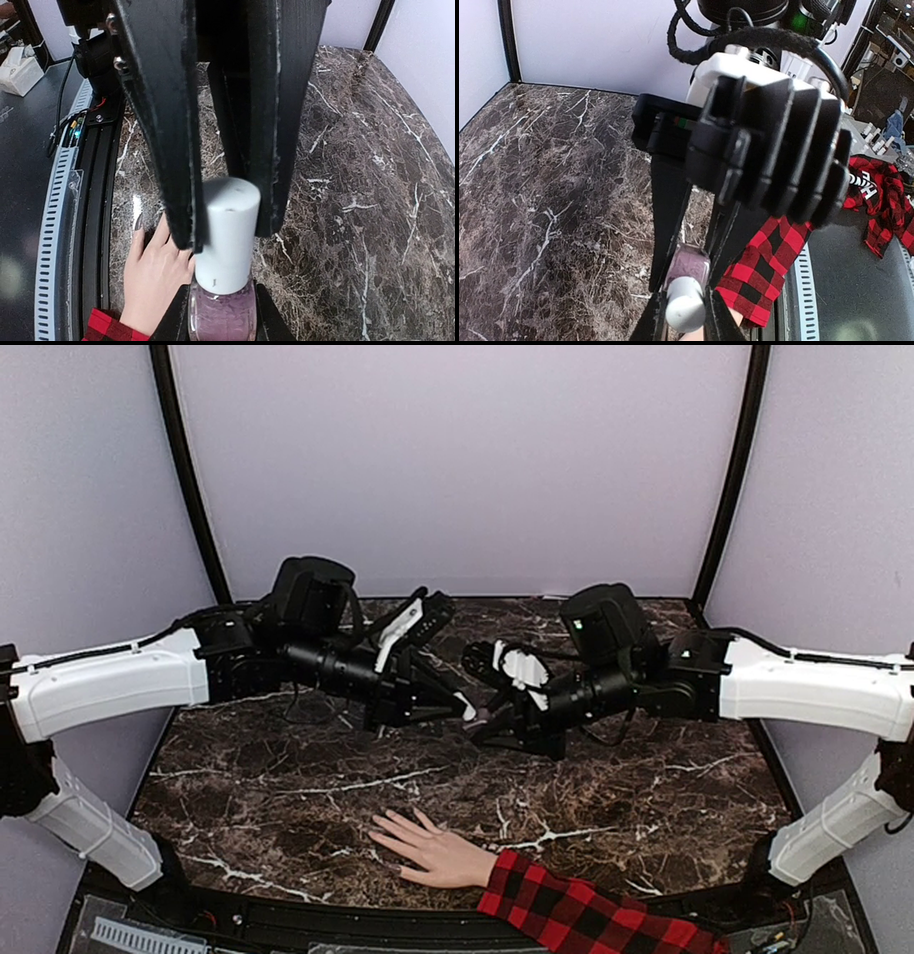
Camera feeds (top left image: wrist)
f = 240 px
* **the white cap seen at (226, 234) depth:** 5.5 cm
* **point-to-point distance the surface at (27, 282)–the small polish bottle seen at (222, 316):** 37.0 cm
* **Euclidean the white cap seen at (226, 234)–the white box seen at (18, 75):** 68.8 cm
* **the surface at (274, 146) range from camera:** 5.4 cm
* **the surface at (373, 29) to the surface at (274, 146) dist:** 84.7 cm
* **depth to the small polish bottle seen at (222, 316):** 6.2 cm
